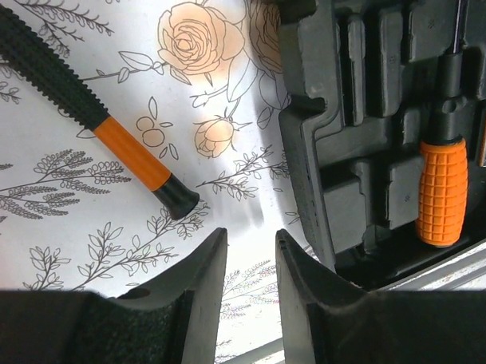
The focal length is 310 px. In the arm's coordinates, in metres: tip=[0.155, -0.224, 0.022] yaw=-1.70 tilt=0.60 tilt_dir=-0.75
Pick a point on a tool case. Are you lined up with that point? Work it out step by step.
Tool case: pixel (361, 57)
Going straight down, the gripper lands at: (240, 223)
Error right in the picture ≈ 0.042 m
Error up in the picture ≈ 0.078 m
Picture right, in the arm's axes = (cos(yaw), sin(yaw)) = (cos(-1.70), sin(-1.70)) = (-0.129, -0.992)
Picture up, in the arm's axes = (-sin(yaw), cos(yaw)) = (0.992, -0.129)
Move = error right · picture right + error up · picture up = 0.042 · (-0.129, -0.992) + 0.078 · (0.992, -0.129) = (0.072, -0.052) m
New position = tip + move = (0.155, -0.224) + (0.072, -0.052) = (0.227, -0.276) m
Distance to move = √(0.072² + (-0.052)²) = 0.089 m
Lined up (within 0.02 m)? 0.089 ≥ 0.02, so no
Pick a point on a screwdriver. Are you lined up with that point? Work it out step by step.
Screwdriver: pixel (444, 180)
Going straight down, the gripper lands at: (240, 223)
Error right in the picture ≈ 0.100 m
Error up in the picture ≈ 0.021 m
Picture right, in the arm's axes = (cos(yaw), sin(yaw)) = (cos(-1.70), sin(-1.70)) = (-0.129, -0.992)
Picture up, in the arm's axes = (-sin(yaw), cos(yaw)) = (0.992, -0.129)
Move = error right · picture right + error up · picture up = 0.100 · (-0.129, -0.992) + 0.021 · (0.992, -0.129) = (0.008, -0.102) m
New position = tip + move = (0.155, -0.224) + (0.008, -0.102) = (0.163, -0.326) m
Distance to move = √(0.008² + (-0.102)²) = 0.102 m
Lined up (within 0.02 m)? 0.102 ≥ 0.02, so no
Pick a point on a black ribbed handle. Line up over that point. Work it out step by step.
Black ribbed handle: pixel (24, 49)
Going straight down, the gripper lands at: (240, 223)
Error right in the picture ≈ -0.073 m
Error up in the picture ≈ 0.079 m
Picture right, in the arm's axes = (cos(yaw), sin(yaw)) = (cos(-1.70), sin(-1.70)) = (-0.129, -0.992)
Picture up, in the arm's axes = (-sin(yaw), cos(yaw)) = (0.992, -0.129)
Move = error right · picture right + error up · picture up = -0.073 · (-0.129, -0.992) + 0.079 · (0.992, -0.129) = (0.088, 0.062) m
New position = tip + move = (0.155, -0.224) + (0.088, 0.062) = (0.243, -0.162) m
Distance to move = √(0.088² + 0.062²) = 0.108 m
Lined up before the move (within 0.02 m)? 0.108 ≥ 0.02, so no
